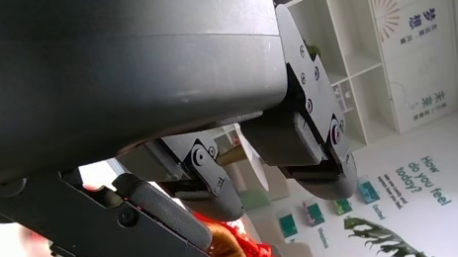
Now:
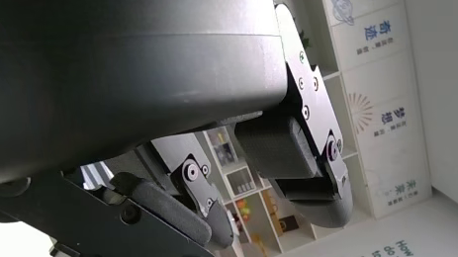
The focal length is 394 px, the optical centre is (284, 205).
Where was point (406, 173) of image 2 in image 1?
[434, 84]
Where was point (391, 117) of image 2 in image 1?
[420, 20]
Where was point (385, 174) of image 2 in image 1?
[411, 86]
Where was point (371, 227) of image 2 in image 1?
[395, 143]
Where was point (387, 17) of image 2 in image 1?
out of view
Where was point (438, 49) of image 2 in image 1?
out of view
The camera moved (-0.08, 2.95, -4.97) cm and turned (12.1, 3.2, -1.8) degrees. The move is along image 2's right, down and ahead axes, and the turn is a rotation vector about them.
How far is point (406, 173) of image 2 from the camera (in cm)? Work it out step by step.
In image 1: (434, 84)
Lens distortion: small
Without the rotation = (434, 84) rotated by (-12.1, -3.2, 1.8) degrees = (406, 176)
Parallax in y = 176 - 173 = 3 px, too small to triangulate
Depth ≈ 422.5 cm
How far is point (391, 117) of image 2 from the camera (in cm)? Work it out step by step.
In image 1: (420, 20)
Lens distortion: small
Without the rotation = (420, 20) rotated by (-12.1, -3.2, 1.8) degrees = (391, 119)
Parallax in y = 119 - 117 = 2 px, too small to triangulate
Depth ≈ 394.5 cm
